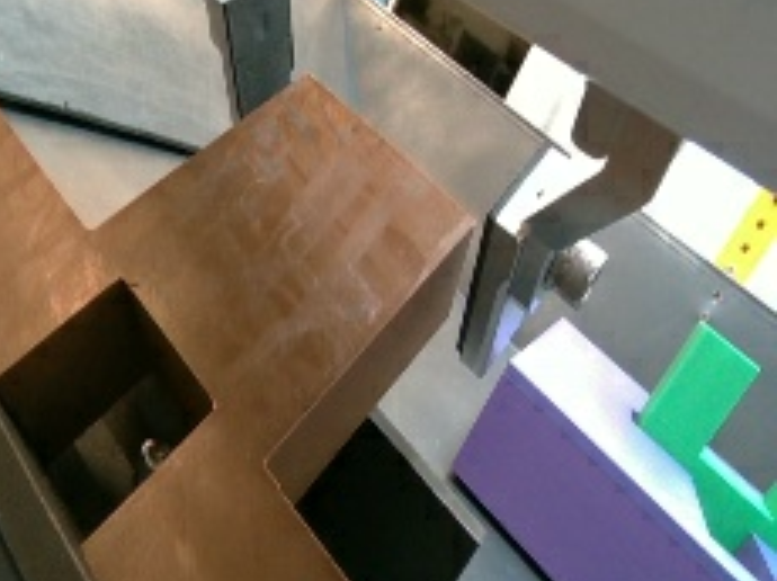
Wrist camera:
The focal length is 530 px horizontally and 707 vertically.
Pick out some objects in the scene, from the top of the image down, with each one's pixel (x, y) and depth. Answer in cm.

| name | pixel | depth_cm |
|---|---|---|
| green plastic block | [704, 383] | 28.6 |
| green plastic block | [734, 508] | 28.3 |

